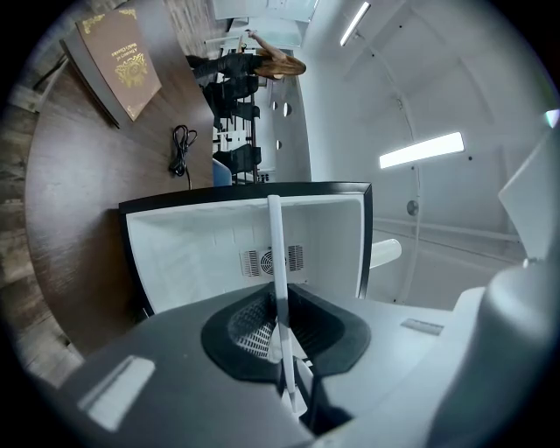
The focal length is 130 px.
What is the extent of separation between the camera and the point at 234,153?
179.1cm

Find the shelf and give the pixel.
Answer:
(274, 255)

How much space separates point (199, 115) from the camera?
1.512 ft

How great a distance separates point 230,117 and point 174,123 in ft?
6.729

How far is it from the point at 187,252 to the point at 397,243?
584 millimetres

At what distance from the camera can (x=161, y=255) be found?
21.3 cm

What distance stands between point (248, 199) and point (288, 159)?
3561 millimetres

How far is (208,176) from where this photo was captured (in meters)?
0.644

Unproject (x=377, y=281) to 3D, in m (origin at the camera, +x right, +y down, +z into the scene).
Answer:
(2.115, 1.358, 2.392)

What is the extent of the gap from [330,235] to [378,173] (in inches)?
110.47

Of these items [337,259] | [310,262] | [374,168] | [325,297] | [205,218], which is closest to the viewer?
[325,297]

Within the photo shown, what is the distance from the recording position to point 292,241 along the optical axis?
401 millimetres

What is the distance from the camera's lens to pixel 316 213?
359mm

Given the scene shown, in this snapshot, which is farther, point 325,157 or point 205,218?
point 325,157

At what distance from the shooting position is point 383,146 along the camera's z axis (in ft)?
6.232

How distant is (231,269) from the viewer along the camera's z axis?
0.378 metres

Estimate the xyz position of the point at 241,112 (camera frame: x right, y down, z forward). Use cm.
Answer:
(-70.9, -191.8, 191.3)

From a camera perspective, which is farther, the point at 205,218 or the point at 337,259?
the point at 205,218
